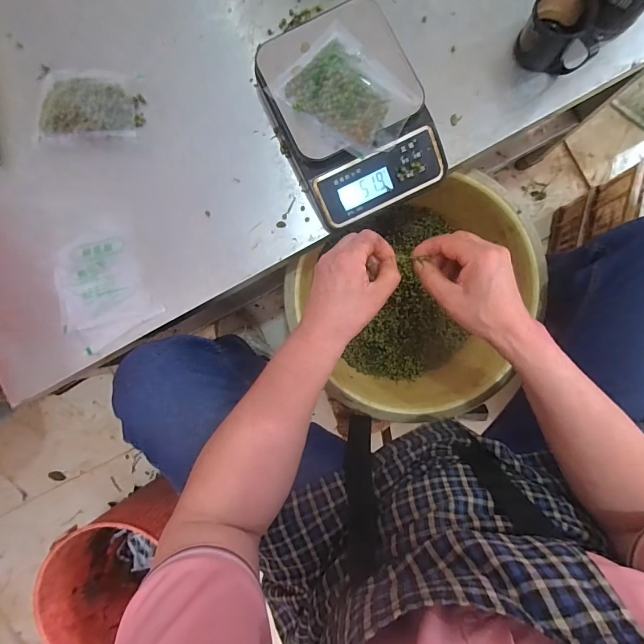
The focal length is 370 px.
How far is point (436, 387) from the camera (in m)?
0.51
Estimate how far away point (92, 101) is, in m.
0.43
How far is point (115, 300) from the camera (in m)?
0.45
